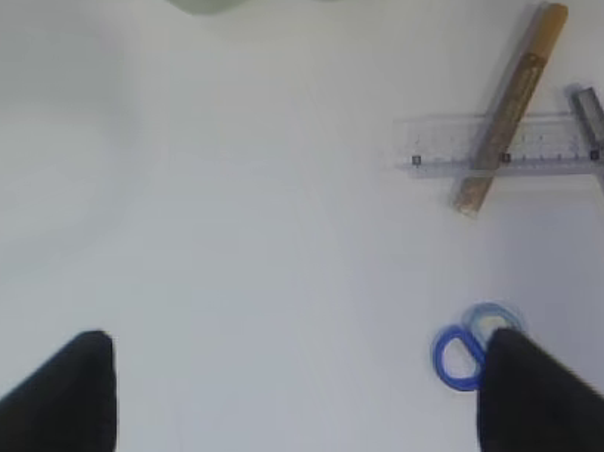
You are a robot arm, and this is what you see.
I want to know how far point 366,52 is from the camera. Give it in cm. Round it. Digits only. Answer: 41
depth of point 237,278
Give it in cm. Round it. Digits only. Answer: 40
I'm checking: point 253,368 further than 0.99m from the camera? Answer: no
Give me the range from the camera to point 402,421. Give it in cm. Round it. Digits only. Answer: 41
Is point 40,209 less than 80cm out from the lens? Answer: yes
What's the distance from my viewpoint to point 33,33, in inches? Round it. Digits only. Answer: 16
